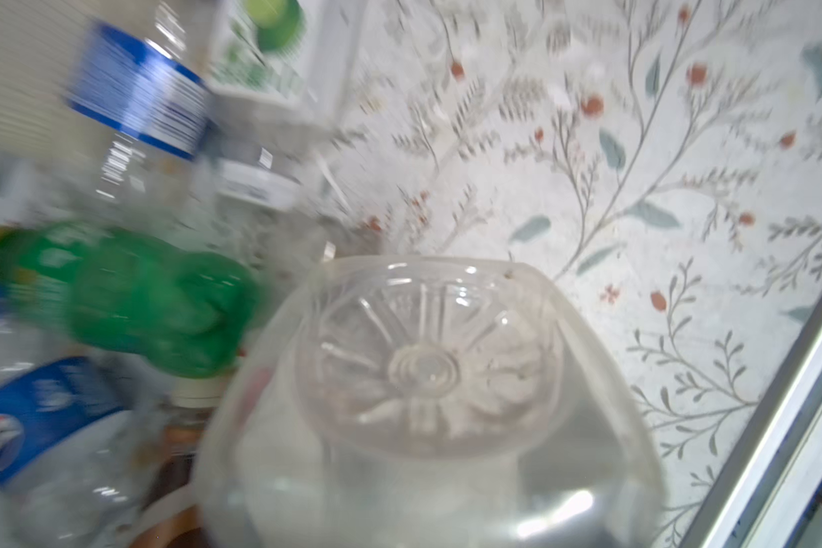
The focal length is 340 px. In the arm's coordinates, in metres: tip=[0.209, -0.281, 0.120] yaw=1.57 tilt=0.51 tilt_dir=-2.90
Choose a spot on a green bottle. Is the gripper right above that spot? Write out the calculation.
Green bottle: pixel (104, 284)
Going straight down, the gripper lands at: (440, 363)
Gap right in the image ≈ -0.157 m
Gap up in the image ≈ 0.046 m
Image right, in the arm's axes = (cos(yaw), sin(yaw)) = (cos(1.57), sin(1.57)) = (0.001, 1.000)
Image up, in the arm's axes = (-sin(yaw), cos(yaw)) = (-1.000, 0.001)
Move = gap right · image right + gap up · image up = -0.157 · (0.001, 1.000) + 0.046 · (-1.000, 0.001) = (-0.046, -0.157) m
New position = tip + move = (0.209, -0.281) + (-0.046, -0.157) = (0.163, -0.438) m
Distance to move = √((-0.046)² + (-0.157)²) = 0.164 m
Lined up (within 0.02 m)? 0.164 ≥ 0.02, so no
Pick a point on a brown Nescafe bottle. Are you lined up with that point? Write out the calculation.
Brown Nescafe bottle: pixel (171, 542)
Going straight down, the gripper lands at: (440, 363)
Gap right in the image ≈ -0.131 m
Gap up in the image ≈ -0.074 m
Image right, in the arm's axes = (cos(yaw), sin(yaw)) = (cos(1.57), sin(1.57)) = (0.001, 1.000)
Image up, in the arm's axes = (-sin(yaw), cos(yaw)) = (-1.000, 0.001)
Move = gap right · image right + gap up · image up = -0.131 · (0.001, 1.000) + (-0.074) · (-1.000, 0.001) = (0.074, -0.131) m
New position = tip + move = (0.209, -0.281) + (0.074, -0.131) = (0.283, -0.412) m
Distance to move = √(0.074² + (-0.131)²) = 0.150 m
Lined up (within 0.02 m)? 0.150 ≥ 0.02, so no
